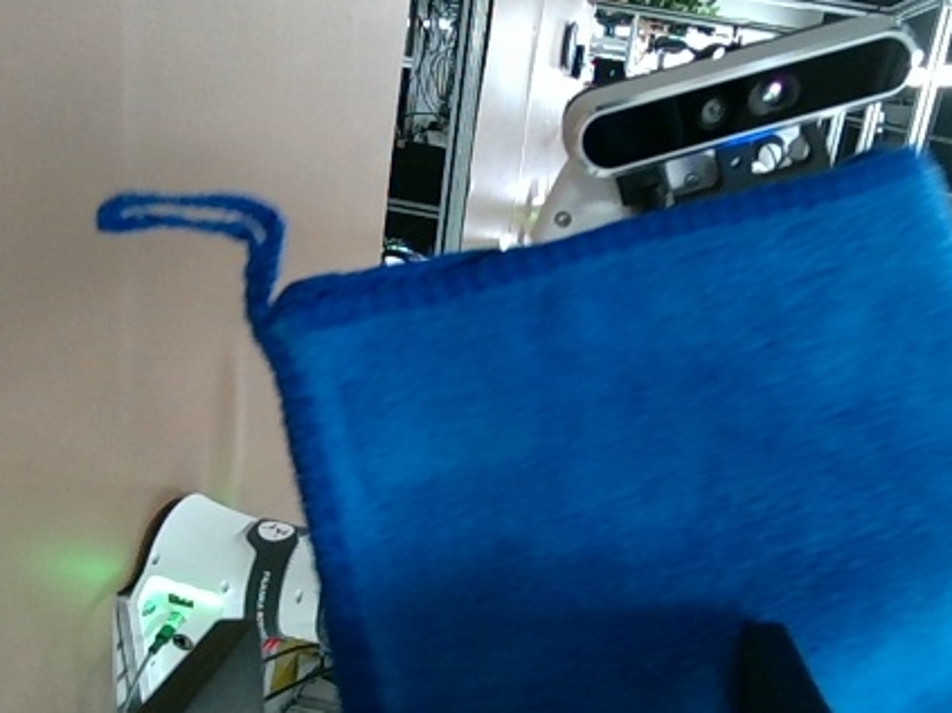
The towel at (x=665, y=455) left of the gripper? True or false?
False
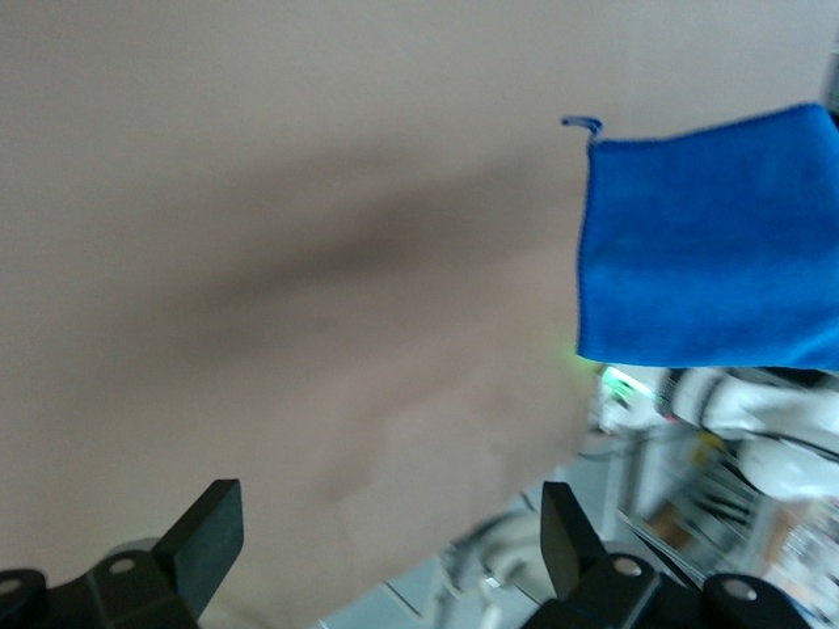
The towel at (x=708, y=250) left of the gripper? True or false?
False
